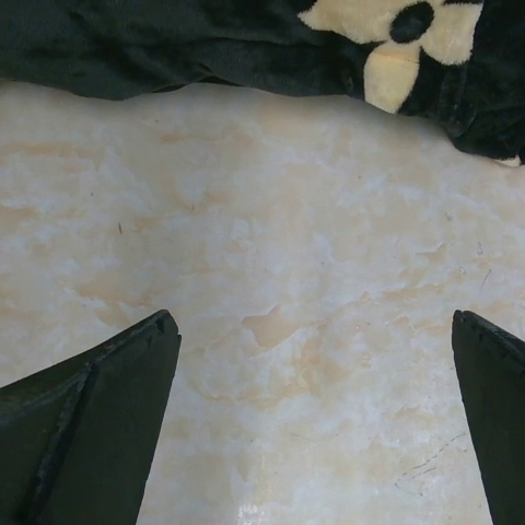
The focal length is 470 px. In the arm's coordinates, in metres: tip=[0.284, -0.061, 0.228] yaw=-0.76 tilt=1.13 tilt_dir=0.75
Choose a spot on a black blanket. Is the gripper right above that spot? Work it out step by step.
Black blanket: at (452, 62)
Spot straight below the gripper: (275, 358)
Error right in the image ~ 0.110 m
Error up in the image ~ 0.195 m
Image right, in the arm's axes = (cos(yaw), sin(yaw)) = (cos(-0.76), sin(-0.76)) = (0.725, -0.689)
Image up, in the arm's axes = (-sin(yaw), cos(yaw)) = (0.689, 0.725)
Move = error right * image right + error up * image up = 0.110 * (0.725, -0.689) + 0.195 * (0.689, 0.725) = (0.214, 0.066) m
New position = tip + move = (0.284, -0.061) + (0.214, 0.066) = (0.498, 0.005) m
Length of the move = sqrt(0.214**2 + 0.066**2) = 0.224 m
Lined up (within 0.02 m)? 0.224 >= 0.02, so no
